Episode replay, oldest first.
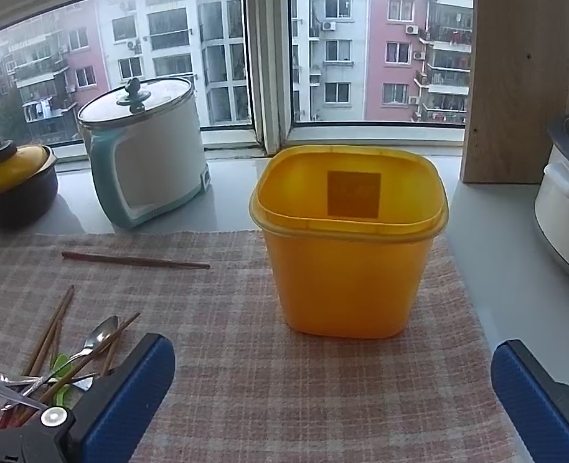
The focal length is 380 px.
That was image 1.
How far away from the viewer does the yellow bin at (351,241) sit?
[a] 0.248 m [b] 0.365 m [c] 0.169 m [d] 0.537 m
a
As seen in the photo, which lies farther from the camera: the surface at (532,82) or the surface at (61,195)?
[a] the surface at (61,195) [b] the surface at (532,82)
a
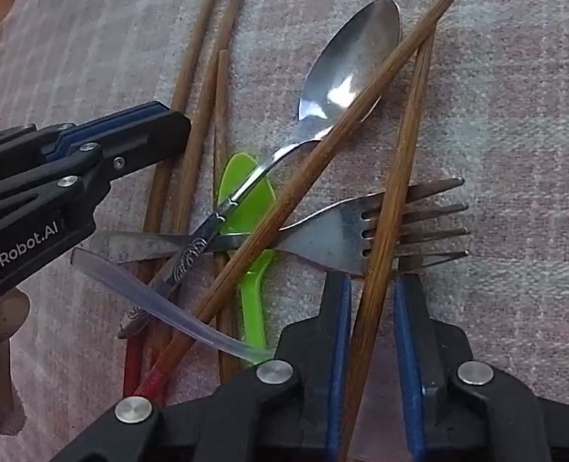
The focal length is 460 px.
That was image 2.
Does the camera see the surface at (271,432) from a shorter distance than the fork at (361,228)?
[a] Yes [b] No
a
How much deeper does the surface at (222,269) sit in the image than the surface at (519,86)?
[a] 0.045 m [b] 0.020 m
a
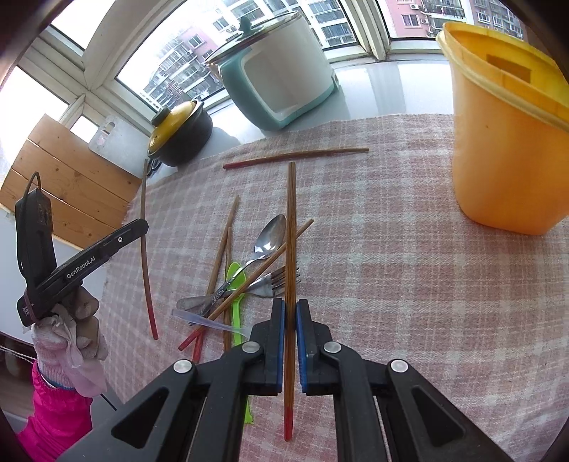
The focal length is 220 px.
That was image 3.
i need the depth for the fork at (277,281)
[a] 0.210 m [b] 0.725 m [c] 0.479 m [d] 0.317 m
a
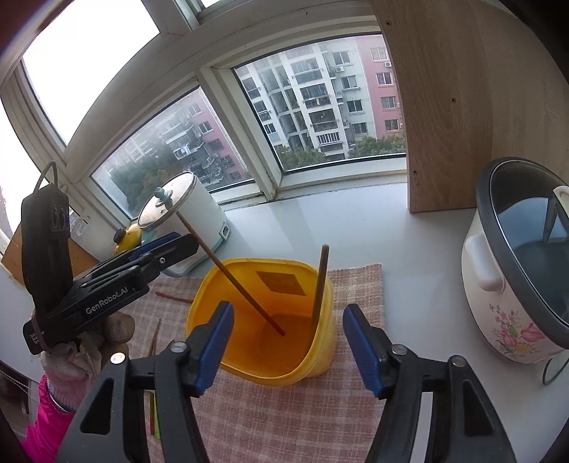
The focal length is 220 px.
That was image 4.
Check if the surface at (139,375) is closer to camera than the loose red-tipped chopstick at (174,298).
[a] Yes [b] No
a
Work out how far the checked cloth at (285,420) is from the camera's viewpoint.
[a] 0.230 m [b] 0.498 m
a
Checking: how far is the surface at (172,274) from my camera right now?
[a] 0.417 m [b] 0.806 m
a
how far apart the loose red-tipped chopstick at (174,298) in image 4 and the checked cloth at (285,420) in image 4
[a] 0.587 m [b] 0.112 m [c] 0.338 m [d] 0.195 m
c
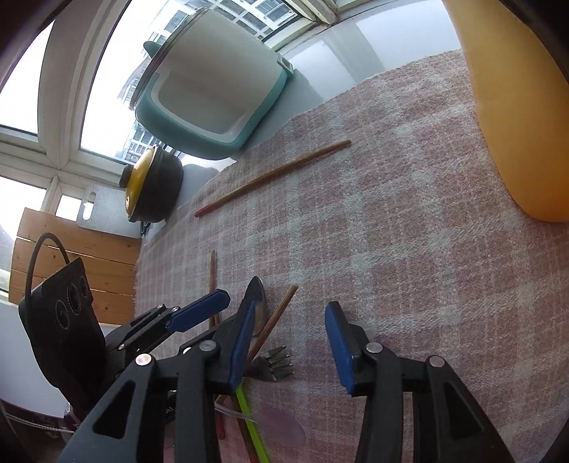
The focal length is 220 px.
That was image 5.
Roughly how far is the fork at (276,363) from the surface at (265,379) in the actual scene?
0.020 m
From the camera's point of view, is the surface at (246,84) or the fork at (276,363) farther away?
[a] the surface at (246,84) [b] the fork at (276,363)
a
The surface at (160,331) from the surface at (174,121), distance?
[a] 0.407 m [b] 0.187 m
b
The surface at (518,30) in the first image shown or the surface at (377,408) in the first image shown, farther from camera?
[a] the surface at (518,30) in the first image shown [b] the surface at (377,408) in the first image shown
a
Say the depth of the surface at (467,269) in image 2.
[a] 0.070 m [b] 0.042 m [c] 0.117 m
c
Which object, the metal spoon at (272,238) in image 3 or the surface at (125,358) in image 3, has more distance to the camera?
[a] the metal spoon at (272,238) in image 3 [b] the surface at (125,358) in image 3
b
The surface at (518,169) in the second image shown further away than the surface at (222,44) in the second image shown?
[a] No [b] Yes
a
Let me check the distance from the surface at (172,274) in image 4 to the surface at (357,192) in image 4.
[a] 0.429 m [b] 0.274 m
a
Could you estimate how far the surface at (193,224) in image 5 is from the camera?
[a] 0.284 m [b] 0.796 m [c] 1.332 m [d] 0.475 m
a
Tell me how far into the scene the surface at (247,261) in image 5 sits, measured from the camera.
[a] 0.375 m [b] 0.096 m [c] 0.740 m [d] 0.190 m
d
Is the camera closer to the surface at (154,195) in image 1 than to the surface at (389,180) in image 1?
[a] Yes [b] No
b
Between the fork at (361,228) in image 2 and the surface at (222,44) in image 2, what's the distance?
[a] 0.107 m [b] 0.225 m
a
